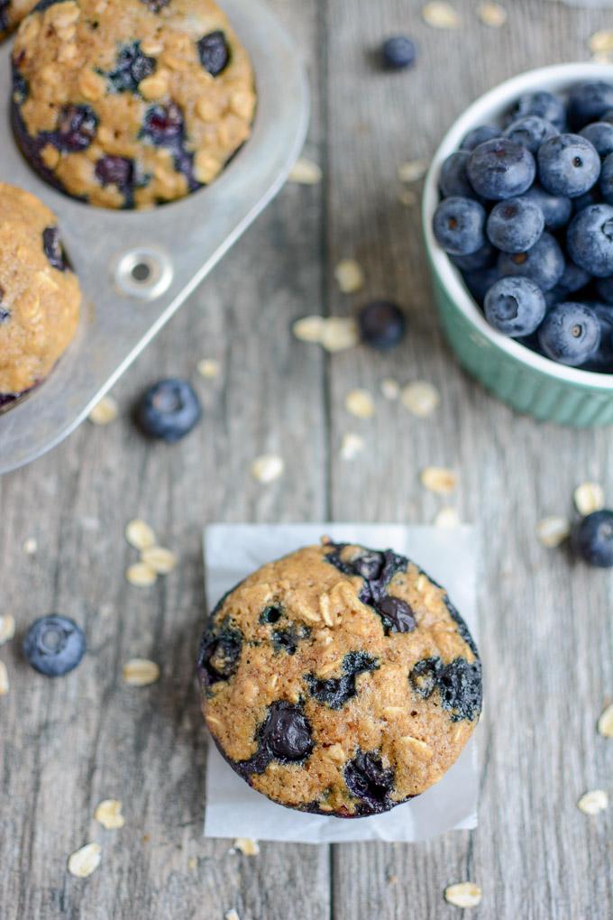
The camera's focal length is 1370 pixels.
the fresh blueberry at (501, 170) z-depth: 340 mm
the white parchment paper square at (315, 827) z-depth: 362 mm
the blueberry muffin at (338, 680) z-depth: 337 mm
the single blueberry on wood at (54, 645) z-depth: 375 mm
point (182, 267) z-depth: 367 mm
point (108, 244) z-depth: 368 mm
